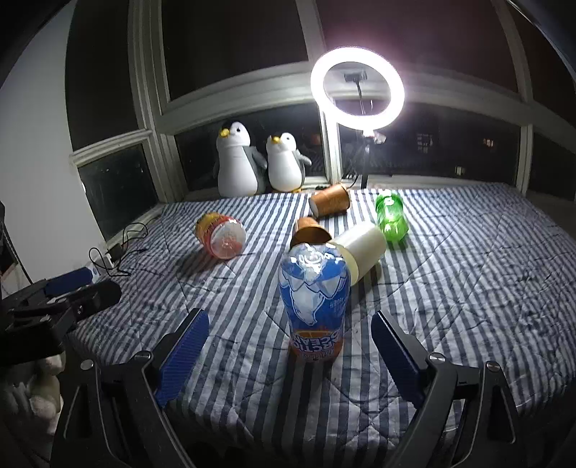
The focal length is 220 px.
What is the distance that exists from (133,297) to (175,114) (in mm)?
754

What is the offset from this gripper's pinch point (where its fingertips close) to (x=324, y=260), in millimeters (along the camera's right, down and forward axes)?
(29, -27, 62)

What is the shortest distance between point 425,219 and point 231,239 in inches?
17.92

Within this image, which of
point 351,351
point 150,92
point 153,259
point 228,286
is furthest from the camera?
point 150,92

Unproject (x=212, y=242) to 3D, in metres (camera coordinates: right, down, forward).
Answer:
(-0.149, -0.014, 0.413)

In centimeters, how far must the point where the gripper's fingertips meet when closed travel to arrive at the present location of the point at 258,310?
20.3

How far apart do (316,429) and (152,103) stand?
1.165 meters

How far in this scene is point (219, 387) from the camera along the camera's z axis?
0.221 m

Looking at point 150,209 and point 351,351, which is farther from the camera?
point 150,209

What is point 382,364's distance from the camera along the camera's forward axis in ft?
0.709

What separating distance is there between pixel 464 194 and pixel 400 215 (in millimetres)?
377

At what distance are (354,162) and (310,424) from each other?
77.6 cm

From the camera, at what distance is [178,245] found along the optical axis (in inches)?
21.19

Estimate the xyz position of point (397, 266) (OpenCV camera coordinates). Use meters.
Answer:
(0.188, 0.029, 0.352)

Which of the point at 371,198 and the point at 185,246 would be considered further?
the point at 371,198

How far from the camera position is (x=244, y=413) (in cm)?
19.2

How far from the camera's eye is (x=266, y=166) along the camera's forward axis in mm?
732

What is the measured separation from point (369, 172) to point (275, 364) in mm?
762

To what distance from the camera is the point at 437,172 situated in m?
0.696

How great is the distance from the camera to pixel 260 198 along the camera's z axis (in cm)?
71.9

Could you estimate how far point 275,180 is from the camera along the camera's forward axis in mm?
749

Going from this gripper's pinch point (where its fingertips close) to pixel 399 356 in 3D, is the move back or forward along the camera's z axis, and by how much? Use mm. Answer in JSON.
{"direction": "back", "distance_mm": 51}

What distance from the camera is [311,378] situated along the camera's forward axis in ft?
0.722

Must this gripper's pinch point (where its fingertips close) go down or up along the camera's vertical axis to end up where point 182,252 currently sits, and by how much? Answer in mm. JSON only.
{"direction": "up", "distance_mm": 29}

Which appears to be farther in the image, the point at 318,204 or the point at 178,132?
the point at 178,132

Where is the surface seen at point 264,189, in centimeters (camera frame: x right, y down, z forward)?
(-9.0, -21.8, 78.7)

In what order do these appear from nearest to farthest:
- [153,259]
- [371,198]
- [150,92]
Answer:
[153,259] → [371,198] → [150,92]
